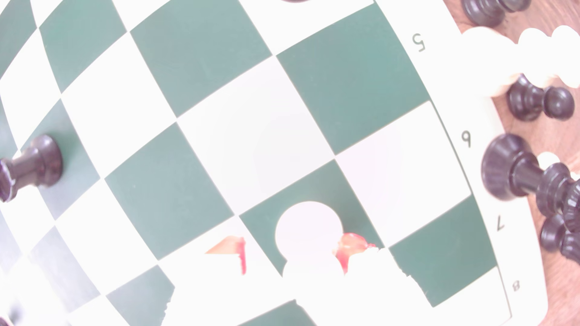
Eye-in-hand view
camera to the spot at pixel column 50, row 198 distance pls
Give it in cm. Tell me briefly.
Roughly 12.0 cm.
camera to the spot at pixel column 507, row 146 distance pls
Give it in cm. Tell me briefly.
Roughly 11.3 cm.
camera to the spot at pixel column 571, row 127 distance pls
Give it in cm. Tell me briefly.
Roughly 12.0 cm.
camera to the spot at pixel column 226, row 167 distance pls
Give it in cm. Tell me briefly.
Roughly 12.0 cm.
camera to the spot at pixel column 430, row 124 distance pls
Give it in cm. Tell me briefly.
Roughly 11.9 cm.
camera to the spot at pixel column 24, row 294 distance pls
Give it in cm. Tell me briefly.
Roughly 13.0 cm.
What depth does the camera see the spot at pixel column 395, row 189 at? Give it in cm. Answer in a sentence.
That's 12.3 cm.
How far apart are the spot at pixel column 430, row 124 and the spot at pixel column 395, row 189 in real space, point to point? Give it in cm. Tell me briefly.
~2.5 cm
